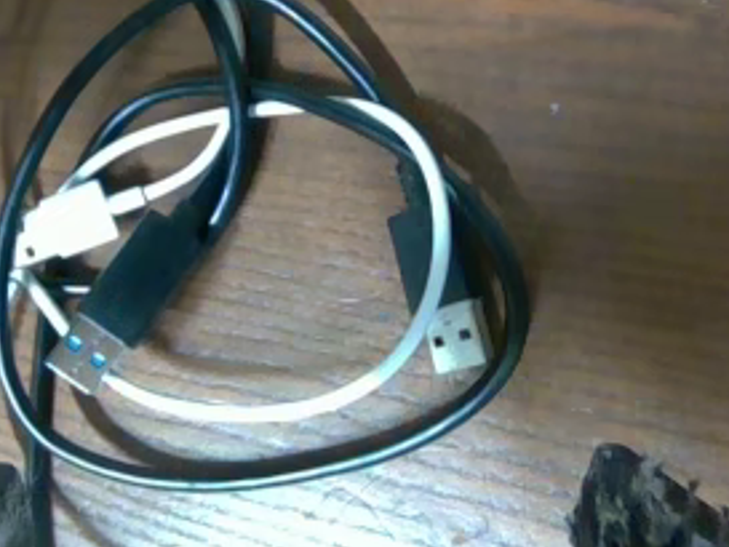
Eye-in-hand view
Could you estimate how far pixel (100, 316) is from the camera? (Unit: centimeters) The camera is 17.5 cm from pixel (100, 316).
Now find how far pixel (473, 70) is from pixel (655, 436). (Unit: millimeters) Roughly 80 mm.
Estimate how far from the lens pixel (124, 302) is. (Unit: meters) Looks like 0.175 m.
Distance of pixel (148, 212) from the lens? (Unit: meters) Depth: 0.183 m.
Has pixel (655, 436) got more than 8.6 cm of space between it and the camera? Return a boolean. true
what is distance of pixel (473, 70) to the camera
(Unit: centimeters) The camera is 18.1 cm from pixel (473, 70).
